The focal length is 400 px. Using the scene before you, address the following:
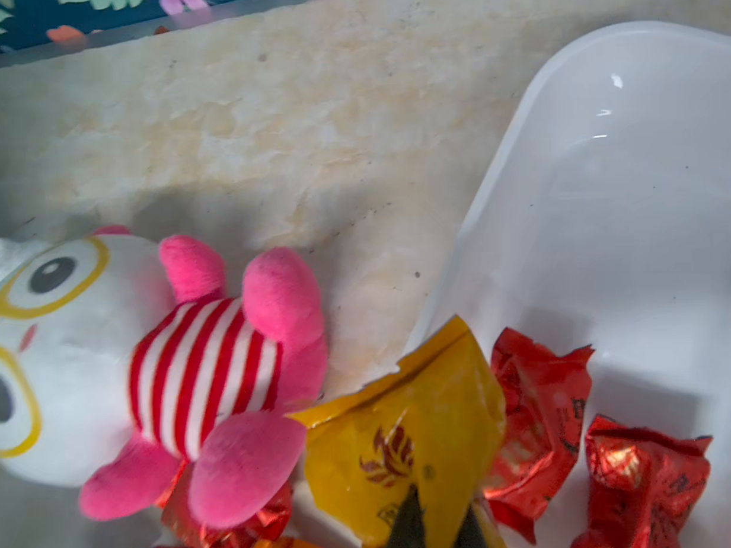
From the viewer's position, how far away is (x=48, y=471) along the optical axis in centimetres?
20.5

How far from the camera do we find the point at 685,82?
0.155 metres

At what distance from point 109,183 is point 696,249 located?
38.8cm

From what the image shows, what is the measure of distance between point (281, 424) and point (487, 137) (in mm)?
190

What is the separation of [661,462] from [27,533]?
1.253ft

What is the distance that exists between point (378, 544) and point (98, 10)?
17.45 inches

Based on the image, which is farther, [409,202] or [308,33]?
[308,33]

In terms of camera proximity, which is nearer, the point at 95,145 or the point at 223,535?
the point at 223,535

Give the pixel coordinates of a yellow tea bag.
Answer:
(409,428)

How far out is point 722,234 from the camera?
0.186 m

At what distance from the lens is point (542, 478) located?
0.153 meters

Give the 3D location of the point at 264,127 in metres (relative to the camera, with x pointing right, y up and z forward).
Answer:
(-0.067, 0.094, 0.294)

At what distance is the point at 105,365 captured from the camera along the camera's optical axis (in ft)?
0.622

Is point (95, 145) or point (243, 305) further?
point (95, 145)

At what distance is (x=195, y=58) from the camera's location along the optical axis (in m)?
0.327

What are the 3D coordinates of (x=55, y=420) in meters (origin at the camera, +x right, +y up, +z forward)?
(-0.138, -0.063, 0.196)

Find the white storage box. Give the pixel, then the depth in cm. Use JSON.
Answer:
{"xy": [698, 195], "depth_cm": 19.3}

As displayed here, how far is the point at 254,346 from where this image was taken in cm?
19.3

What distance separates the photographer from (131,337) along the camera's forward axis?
0.640ft
